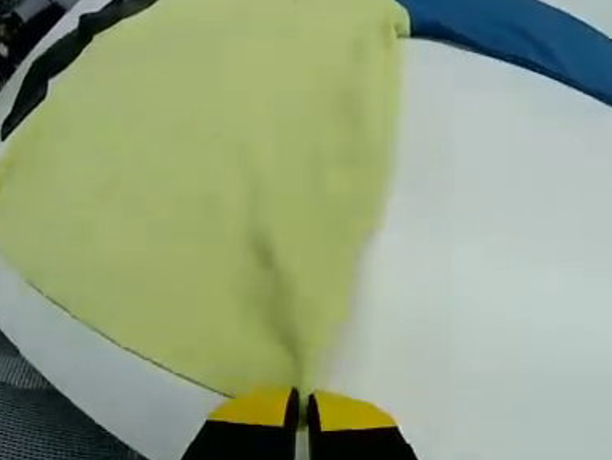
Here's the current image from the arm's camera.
Input: what depth is the surface at (283, 269) at
In mm, please.
Output: 143 millimeters
Input: How far does the surface at (556, 71) lie from the point of view of this shot? In mm, please.
Output: 168 millimeters
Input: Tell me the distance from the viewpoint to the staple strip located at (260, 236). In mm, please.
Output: I don't see a staple strip.
Input: Estimate depth: the blue sleeve located at (548, 42). In mm, please.
Output: 179 millimeters
Input: How far away does the shirt located at (209, 153) sit from the point where this was shot? In mm, please.
Output: 182 millimeters
